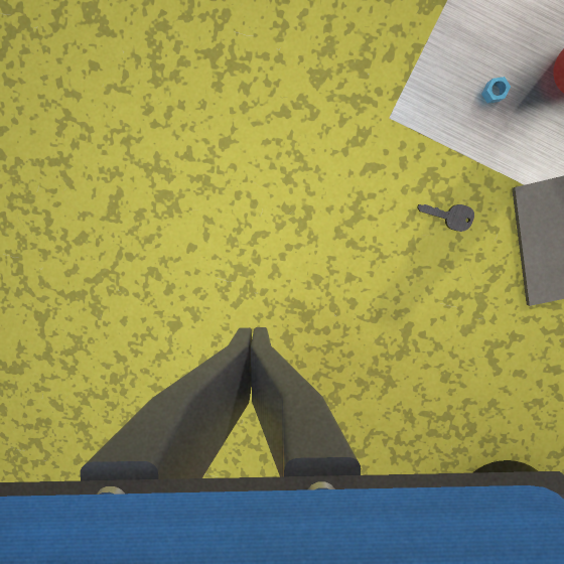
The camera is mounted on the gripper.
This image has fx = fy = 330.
Query: Estimate depth: the key near [451, 216]. (Unit: centimeters)
Result: 29.1 cm
Query: Can you tell me which is farther away, point [551, 440] or the nut near [500, 85]?
Result: point [551, 440]
Query: Distance from the key near [451, 216] to the nut near [500, 85] in centimeters?
Result: 10.9 cm
Query: Would you say point [72, 322] or point [478, 131] is farther from the camera?
Result: point [72, 322]
Query: what is distance of point [557, 183] to the camera
(Unit: centimeters)
Result: 28.1 cm
Query: Find the depth of point [350, 73]. (Unit: centimeters)
Result: 27.9 cm
